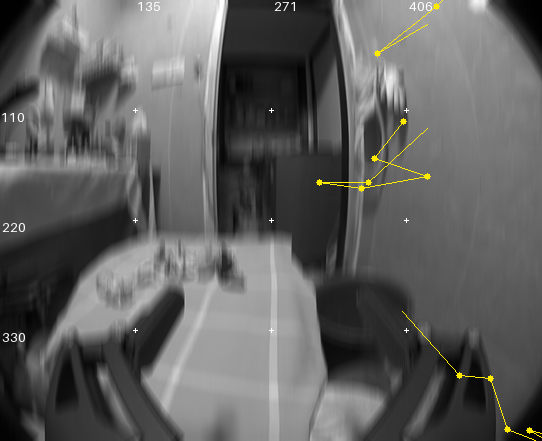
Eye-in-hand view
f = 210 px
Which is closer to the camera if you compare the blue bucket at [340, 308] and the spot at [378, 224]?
The blue bucket at [340, 308] is nearer the lens.
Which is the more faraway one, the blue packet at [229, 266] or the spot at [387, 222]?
That's the spot at [387, 222].
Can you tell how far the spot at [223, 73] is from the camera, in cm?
Depth: 180.9 cm.
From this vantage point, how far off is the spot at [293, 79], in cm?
About 196.0 cm.
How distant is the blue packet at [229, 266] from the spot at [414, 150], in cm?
81.9 cm
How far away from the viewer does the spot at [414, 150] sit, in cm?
65.9 cm or so.
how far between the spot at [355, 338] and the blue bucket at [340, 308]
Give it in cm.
I'd say 25.3 cm.
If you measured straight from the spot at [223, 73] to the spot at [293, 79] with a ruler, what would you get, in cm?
~78.8 cm
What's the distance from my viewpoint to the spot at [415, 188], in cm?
Depth: 68.8 cm.
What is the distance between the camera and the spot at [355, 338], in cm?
The depth is 31.6 cm.
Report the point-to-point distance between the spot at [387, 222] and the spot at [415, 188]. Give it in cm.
They're about 25.2 cm apart.
